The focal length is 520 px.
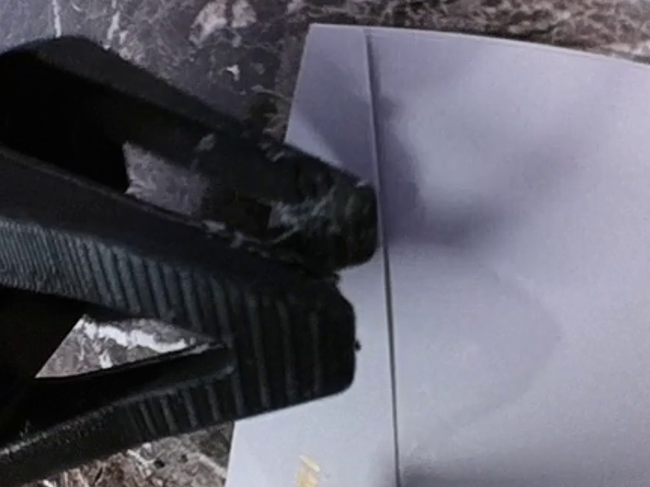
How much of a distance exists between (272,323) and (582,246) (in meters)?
0.051

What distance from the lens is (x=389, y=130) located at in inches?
3.84

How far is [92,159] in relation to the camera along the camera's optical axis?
99 mm

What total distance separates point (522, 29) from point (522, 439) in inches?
2.83

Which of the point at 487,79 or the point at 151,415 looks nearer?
the point at 151,415

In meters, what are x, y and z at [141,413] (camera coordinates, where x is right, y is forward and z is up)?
(-0.024, 0.063, -0.022)

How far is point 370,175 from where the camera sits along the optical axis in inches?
3.97

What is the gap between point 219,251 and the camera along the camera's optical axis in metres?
0.057

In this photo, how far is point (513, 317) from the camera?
3.24 inches

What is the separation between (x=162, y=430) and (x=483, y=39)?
0.082 meters

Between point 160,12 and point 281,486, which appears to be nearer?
point 281,486

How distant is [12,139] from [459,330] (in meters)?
0.095

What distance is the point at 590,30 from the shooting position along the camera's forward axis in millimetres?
73

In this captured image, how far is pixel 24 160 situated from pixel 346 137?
0.210 ft

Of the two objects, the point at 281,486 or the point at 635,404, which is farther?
the point at 281,486

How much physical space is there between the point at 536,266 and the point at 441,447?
0.039 m

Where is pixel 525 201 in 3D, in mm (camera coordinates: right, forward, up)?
(33, 81, 7)

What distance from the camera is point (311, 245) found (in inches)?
3.59

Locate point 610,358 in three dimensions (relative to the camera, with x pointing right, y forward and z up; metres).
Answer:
(0.045, 0.071, -0.018)

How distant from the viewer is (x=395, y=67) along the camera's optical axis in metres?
0.097

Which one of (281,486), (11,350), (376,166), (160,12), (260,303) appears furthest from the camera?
(160,12)

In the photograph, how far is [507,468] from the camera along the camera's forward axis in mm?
82

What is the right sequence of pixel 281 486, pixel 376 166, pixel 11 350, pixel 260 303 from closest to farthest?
pixel 260 303 < pixel 11 350 < pixel 376 166 < pixel 281 486
